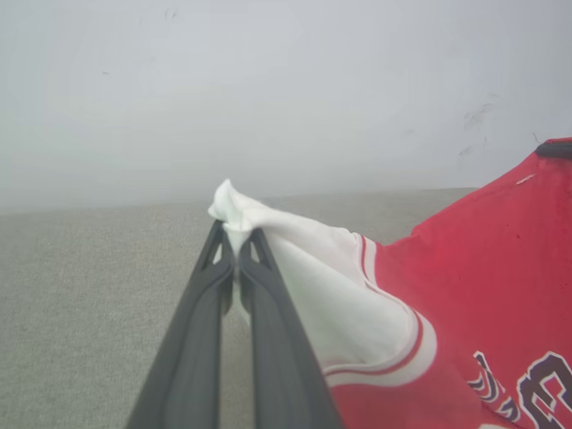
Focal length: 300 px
estimated depth of point 7,115 - 16.4 in
straight-line distance point 7,115 to point 75,125 - 4.1 in
camera-to-point 266,292 distance - 3.0 in
point 308,85 depth - 22.6 in
distance from camera to point 119,184 - 21.5 in
lens-to-point 411,80 distance - 25.5 in
point 75,125 depth - 18.2 in
